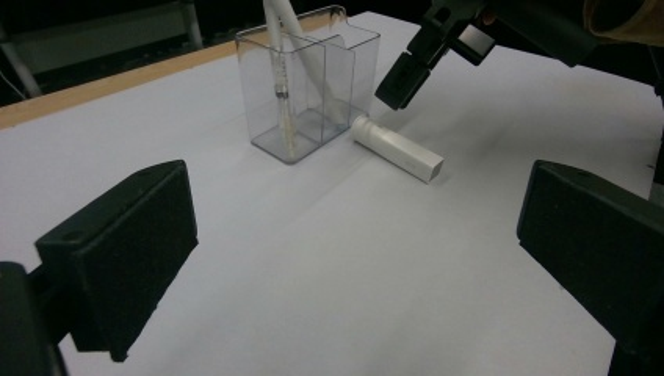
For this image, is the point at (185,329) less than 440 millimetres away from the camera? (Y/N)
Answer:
Y
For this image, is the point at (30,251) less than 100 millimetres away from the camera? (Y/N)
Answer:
N
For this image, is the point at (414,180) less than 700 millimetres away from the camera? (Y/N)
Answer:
Y
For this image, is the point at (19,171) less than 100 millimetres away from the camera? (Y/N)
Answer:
N
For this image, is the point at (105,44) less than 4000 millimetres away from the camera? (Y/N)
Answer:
Y
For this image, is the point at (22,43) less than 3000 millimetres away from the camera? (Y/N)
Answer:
Y
